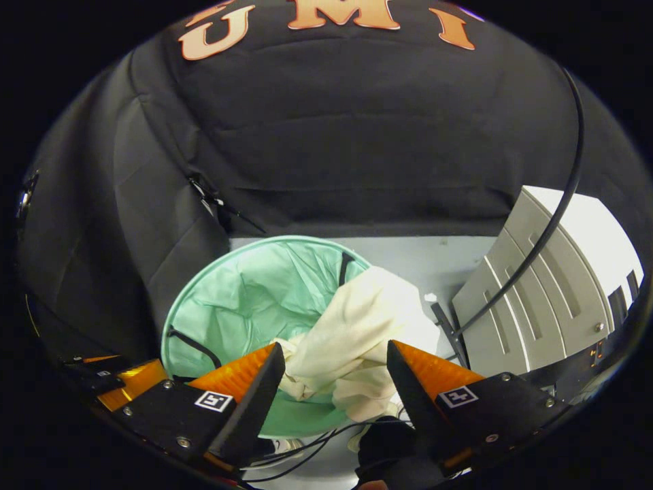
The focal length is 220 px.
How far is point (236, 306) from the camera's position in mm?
411

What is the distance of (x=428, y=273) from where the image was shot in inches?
32.55

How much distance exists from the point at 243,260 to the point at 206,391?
0.350 m

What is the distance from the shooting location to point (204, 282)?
36.3cm

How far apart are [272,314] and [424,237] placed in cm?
78.9

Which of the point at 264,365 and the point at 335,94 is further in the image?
the point at 335,94

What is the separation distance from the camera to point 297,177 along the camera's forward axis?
2.808ft

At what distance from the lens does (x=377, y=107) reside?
1.994ft

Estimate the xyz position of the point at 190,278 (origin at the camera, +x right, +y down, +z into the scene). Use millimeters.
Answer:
(-552, 148, 751)

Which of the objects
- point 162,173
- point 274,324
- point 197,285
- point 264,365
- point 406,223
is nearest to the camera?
point 264,365

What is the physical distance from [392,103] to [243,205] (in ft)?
2.620

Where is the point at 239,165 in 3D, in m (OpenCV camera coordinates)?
(-0.374, -0.389, 0.820)

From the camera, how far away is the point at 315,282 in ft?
1.420

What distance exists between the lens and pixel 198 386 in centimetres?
7.2

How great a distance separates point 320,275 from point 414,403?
0.345 meters

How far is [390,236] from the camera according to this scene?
0.982 meters

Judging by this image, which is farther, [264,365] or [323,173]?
[323,173]
